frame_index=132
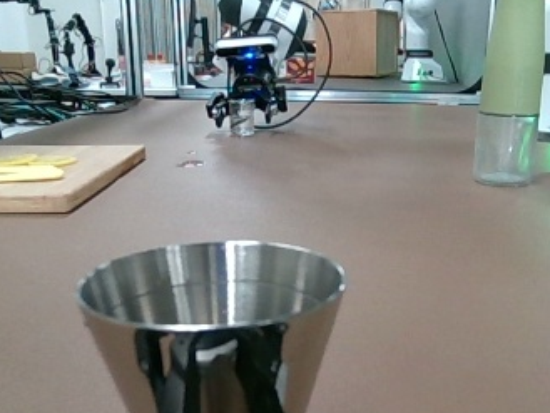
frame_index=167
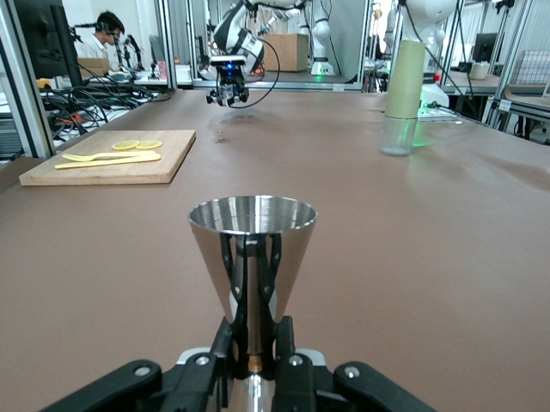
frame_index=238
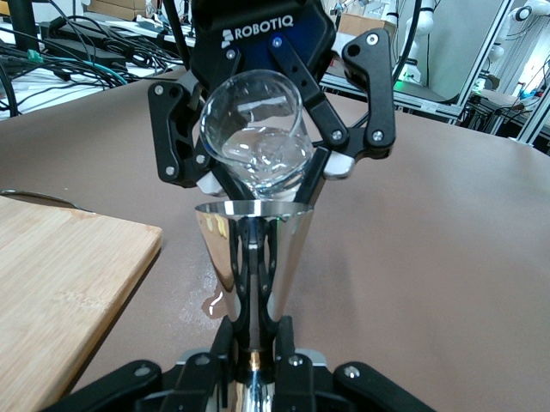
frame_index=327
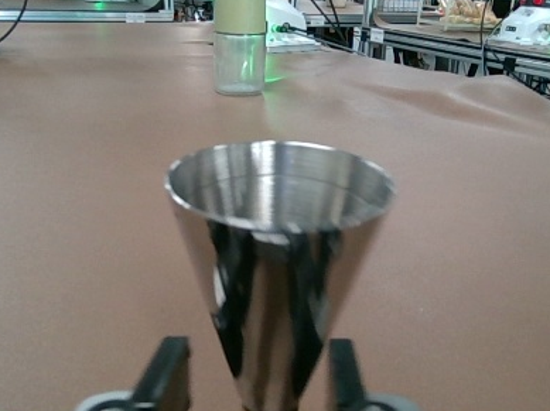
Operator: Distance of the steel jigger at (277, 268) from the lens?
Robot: About 4.2 inches.
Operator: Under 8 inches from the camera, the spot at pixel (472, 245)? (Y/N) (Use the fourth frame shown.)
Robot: N.
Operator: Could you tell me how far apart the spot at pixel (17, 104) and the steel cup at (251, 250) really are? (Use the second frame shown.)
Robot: About 28.3 inches.
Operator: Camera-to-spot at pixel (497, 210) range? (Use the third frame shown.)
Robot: About 21.6 inches.
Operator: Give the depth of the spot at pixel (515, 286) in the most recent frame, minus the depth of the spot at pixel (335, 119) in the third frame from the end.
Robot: -33.0 inches.
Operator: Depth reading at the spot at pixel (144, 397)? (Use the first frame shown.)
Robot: About 4.3 inches.
